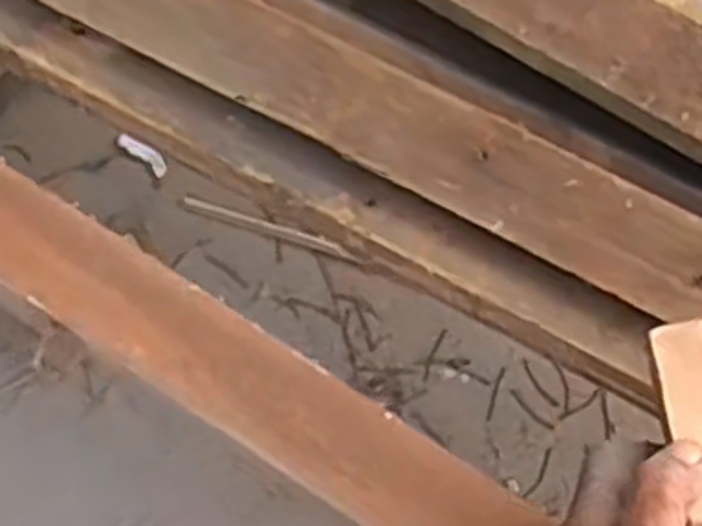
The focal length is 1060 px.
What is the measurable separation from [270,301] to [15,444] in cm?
35.9

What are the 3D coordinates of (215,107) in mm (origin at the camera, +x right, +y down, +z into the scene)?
(-81, -95, 658)

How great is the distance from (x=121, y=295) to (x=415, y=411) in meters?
0.810

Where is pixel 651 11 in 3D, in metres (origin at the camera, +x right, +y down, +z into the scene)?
(0.161, -0.134, 0.546)

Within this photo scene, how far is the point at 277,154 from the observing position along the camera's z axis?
651 millimetres

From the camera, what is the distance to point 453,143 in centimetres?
59.1

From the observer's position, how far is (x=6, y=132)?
1507mm

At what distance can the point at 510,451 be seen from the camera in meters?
1.362

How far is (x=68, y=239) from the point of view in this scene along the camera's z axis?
0.638 metres

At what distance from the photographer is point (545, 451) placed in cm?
135.7

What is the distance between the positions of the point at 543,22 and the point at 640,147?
9.2 centimetres

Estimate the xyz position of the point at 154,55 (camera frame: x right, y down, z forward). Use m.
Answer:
(-0.115, -0.125, 0.651)

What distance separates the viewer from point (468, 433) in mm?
1368

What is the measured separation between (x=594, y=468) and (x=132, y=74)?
1.247 ft

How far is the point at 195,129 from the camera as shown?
65.9 centimetres

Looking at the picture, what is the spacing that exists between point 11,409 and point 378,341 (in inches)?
18.46

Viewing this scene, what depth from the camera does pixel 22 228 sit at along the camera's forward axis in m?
0.645

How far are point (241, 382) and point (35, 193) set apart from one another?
17.5cm
